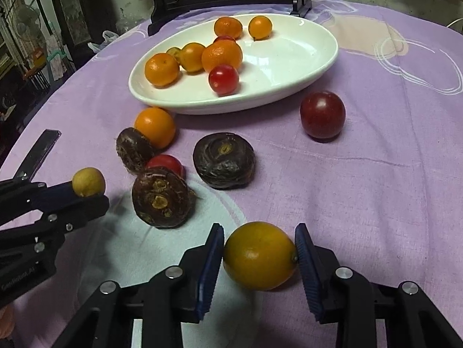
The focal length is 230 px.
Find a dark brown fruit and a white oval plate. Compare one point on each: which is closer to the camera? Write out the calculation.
Dark brown fruit: at (222, 156), depth ≈ 15.7 cm
White oval plate: at (281, 64), depth ≈ 24.6 cm
Comparison: 15.7 < 24.6
Closer: dark brown fruit
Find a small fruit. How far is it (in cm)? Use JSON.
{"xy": [259, 253], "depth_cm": 9.8}
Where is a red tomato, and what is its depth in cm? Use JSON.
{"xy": [224, 77], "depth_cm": 19.9}
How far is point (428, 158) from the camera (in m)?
0.16
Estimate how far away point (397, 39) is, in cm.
27.2
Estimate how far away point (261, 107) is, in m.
0.21
